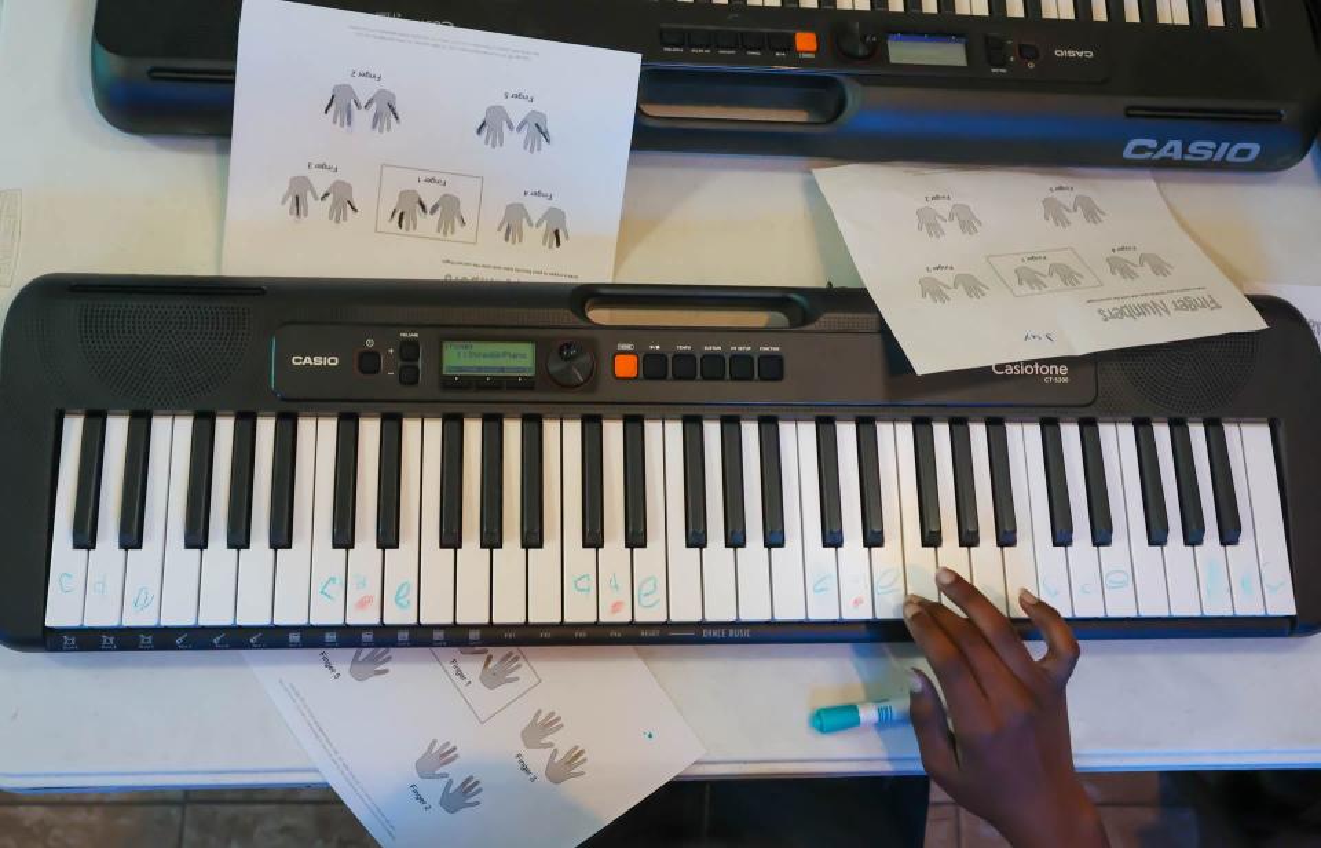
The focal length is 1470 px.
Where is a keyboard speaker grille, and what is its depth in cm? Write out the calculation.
Pixel: (163, 348)
Opposite edges: (81, 350), (246, 348)
Apparent span = sqrt((246 - 81)**2 + (350 - 348)**2) = 165 px
Actual span ~ 11.0 cm
Distance = focal length * actual span / apparent span = 1470 * 11.0 / 165 = 98.0 cm
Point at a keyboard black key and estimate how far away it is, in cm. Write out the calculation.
Pixel: (200, 483)
Opposite edges: (194, 549), (204, 415)
Apparent span = sqrt((204 - 194)**2 + (549 - 415)**2) = 134 px
Actual span ~ 8.9 cm
Distance = focal length * actual span / apparent span = 1470 * 8.9 / 134 = 97.6 cm
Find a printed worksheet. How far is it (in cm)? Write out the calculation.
Pixel: (1024, 265)
Opposite edges: (842, 231), (1263, 322)
Apparent span = sqrt((1263 - 842)**2 + (322 - 231)**2) = 431 px
Actual span ~ 31.1 cm
Distance = focal length * actual span / apparent span = 1470 * 31.1 / 431 = 106.1 cm
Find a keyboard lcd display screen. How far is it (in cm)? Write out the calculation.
Pixel: (489, 359)
Opposite edges: (441, 358), (535, 359)
Apparent span = sqrt((535 - 441)**2 + (359 - 358)**2) = 94 px
Actual span ~ 6.4 cm
Distance = focal length * actual span / apparent span = 1470 * 6.4 / 94 = 100.1 cm
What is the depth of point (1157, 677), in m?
1.014
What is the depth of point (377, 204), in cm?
104.2
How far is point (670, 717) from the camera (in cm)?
98.8
